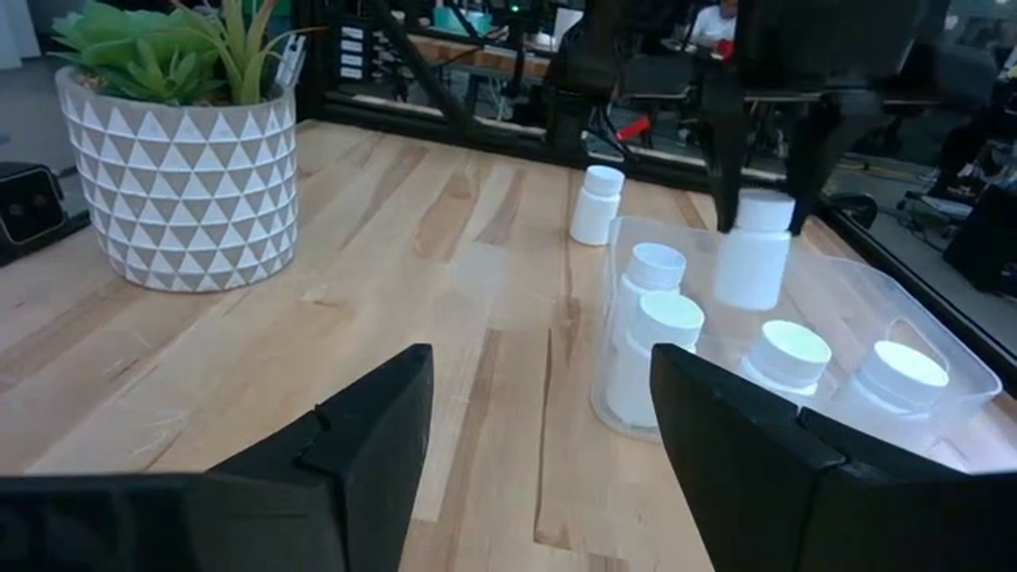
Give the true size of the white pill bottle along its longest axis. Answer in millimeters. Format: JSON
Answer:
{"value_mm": 74}
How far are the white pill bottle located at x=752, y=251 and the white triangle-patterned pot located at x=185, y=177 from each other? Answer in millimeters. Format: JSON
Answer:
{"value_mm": 342}
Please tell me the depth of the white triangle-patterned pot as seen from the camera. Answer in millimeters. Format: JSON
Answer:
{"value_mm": 304}
